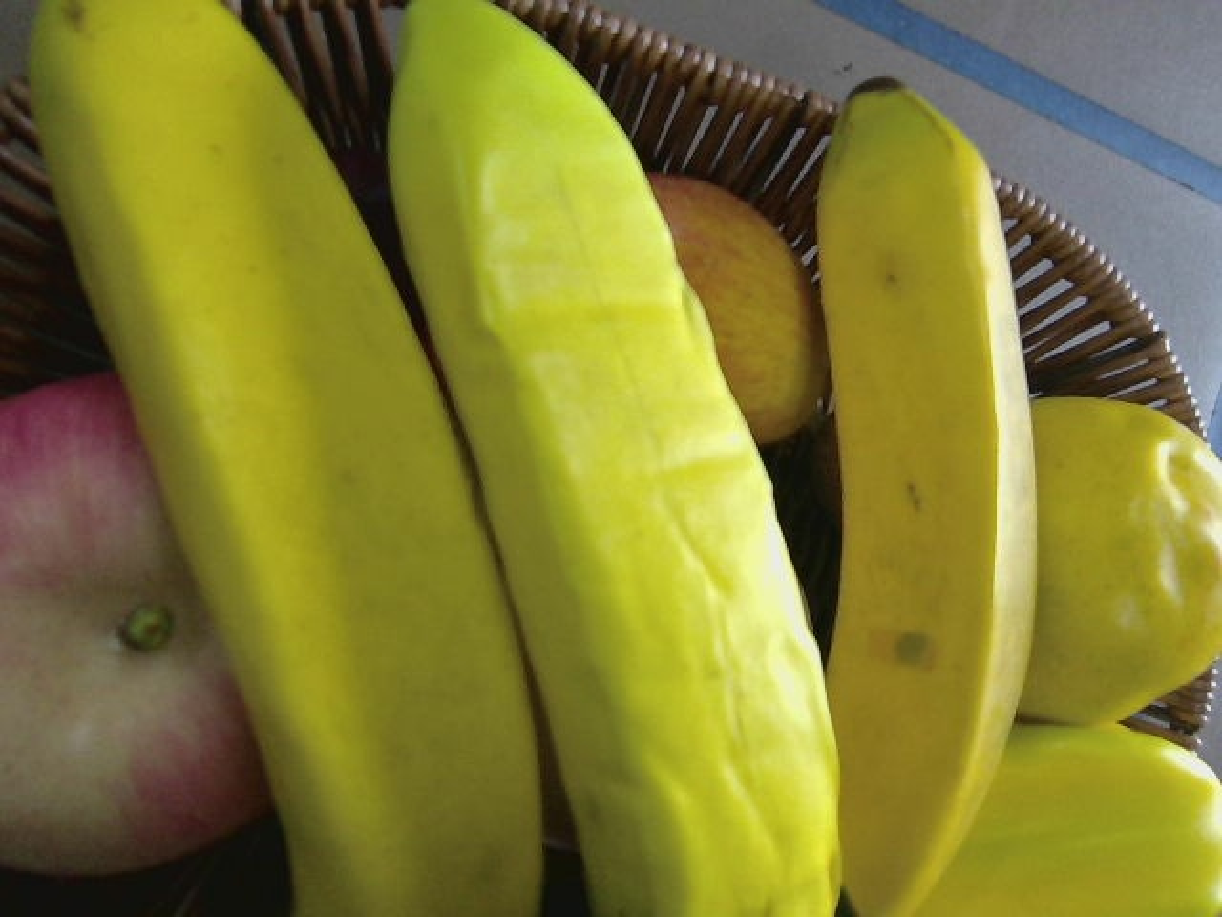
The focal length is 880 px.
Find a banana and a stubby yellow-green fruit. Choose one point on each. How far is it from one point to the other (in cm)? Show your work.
Banana: pixel (294, 419), depth: about 10.5 cm
Stubby yellow-green fruit: pixel (1131, 482), depth: about 17.2 cm
Offset in the image plane: about 13.9 cm
Depth offset = 17.2 - 10.5 = 6.7 cm
Total distance = sqrt(offset in the image plane^2 + depth offset^2) = sqrt(13.9^2 + 6.7^2) = 15.4 cm
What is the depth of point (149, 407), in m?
0.106
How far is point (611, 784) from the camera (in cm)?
10.5
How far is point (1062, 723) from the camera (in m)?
0.189
